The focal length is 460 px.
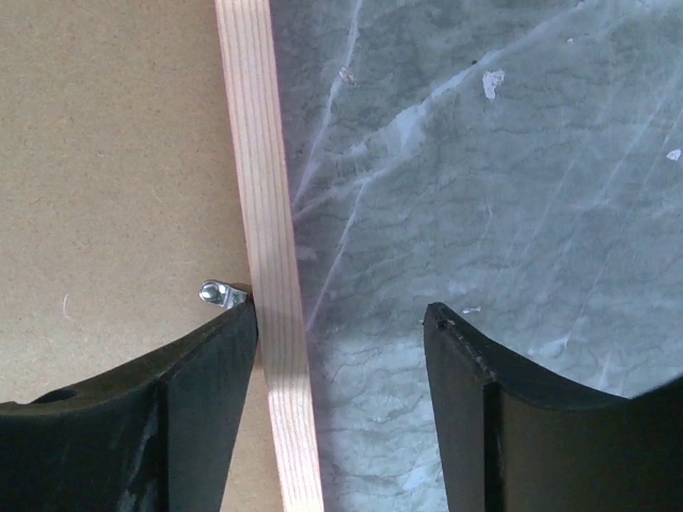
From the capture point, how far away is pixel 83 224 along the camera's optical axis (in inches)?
6.06

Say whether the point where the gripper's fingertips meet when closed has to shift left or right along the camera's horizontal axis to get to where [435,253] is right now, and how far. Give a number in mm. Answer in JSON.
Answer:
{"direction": "right", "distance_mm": 35}

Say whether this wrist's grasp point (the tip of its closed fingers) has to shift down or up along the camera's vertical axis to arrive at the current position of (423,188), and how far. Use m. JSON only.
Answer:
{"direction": "up", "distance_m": 0.042}

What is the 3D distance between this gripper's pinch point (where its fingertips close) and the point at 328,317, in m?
0.02

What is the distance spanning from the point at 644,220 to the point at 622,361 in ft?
0.19

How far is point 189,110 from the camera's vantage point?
0.15 meters

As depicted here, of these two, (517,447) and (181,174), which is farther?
(181,174)

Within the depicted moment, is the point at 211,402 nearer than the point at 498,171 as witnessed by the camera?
Yes

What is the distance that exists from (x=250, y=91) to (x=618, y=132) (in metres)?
0.13

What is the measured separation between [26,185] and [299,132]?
0.09 meters

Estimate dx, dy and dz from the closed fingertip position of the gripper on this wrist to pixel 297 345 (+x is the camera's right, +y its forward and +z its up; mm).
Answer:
(-13, 2, -11)

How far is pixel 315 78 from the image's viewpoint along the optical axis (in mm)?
149

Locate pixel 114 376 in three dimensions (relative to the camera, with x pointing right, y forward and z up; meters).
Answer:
(-0.043, 0.089, -0.023)

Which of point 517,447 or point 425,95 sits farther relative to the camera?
point 425,95

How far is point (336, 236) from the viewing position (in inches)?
6.42

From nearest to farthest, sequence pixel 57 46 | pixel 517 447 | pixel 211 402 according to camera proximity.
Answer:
pixel 517 447 → pixel 211 402 → pixel 57 46

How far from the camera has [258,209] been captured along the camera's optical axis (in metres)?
0.14

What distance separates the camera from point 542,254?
17.2cm

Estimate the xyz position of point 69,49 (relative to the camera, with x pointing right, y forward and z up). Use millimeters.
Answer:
(-82, 141, 62)

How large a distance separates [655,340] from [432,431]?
0.327ft

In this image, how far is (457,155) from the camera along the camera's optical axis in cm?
16.0

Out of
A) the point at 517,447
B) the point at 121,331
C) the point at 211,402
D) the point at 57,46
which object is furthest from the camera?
the point at 121,331

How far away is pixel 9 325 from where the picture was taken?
160 millimetres

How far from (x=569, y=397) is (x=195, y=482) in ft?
0.25

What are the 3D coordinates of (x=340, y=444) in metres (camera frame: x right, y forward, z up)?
(0.000, 0.183, -0.075)

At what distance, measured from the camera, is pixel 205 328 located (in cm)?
11.9

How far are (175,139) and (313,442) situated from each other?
0.11 metres
